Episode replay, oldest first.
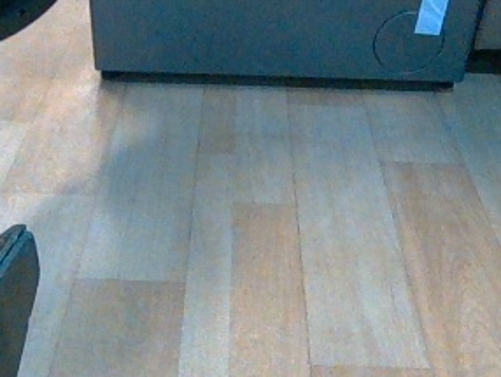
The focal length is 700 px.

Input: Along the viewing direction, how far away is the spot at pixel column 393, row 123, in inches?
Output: 43.6 inches
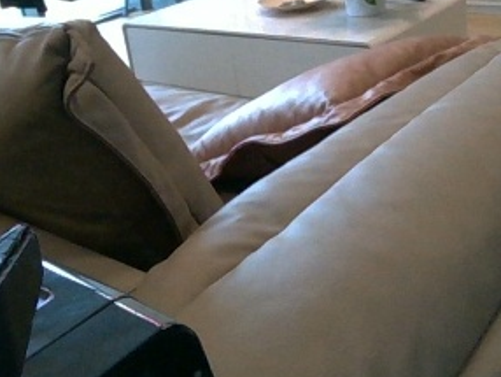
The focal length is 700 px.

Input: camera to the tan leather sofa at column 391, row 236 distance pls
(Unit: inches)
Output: 22.3 inches
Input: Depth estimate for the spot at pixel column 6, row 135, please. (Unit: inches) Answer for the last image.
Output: 25.4 inches
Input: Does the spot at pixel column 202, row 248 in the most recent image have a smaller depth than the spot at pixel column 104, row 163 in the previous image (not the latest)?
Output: yes
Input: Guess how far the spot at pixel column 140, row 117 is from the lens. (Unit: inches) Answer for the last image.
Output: 26.8 inches
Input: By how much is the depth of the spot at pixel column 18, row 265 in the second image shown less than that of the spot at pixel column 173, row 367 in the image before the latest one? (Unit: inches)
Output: 25.7 inches
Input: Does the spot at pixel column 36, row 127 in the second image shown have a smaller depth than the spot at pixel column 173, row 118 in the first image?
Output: yes
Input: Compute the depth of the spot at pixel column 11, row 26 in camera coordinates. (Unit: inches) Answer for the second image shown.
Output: 26.5 inches
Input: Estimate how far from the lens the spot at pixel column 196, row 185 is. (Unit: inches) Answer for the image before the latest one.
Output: 38.4 inches
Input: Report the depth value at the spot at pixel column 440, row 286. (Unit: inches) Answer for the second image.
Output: 21.3 inches
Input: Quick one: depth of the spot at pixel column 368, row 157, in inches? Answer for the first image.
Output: 40.9 inches
